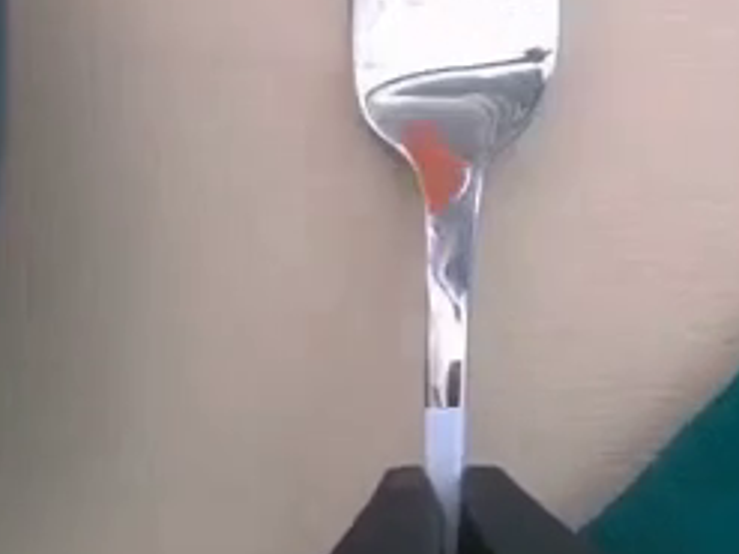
Tell me how far into the scene the tray floor at (204, 282) sits, measured from the camera.
1) 17.4 in 2) 4.7 in 3) 2.4 in 4) 9.0 in
2
How far does the camera sit from the fork at (447, 13)?
1) 4.8 in 2) 9.1 in
1
please estimate depth for pixel (91, 82)
1) 4.9 in 2) 15.4 in 3) 8.7 in 4) 27.4 in
1
Estimate depth: pixel (58, 217).
1) 9.4 in 2) 4.7 in 3) 2.4 in 4) 18.6 in
2
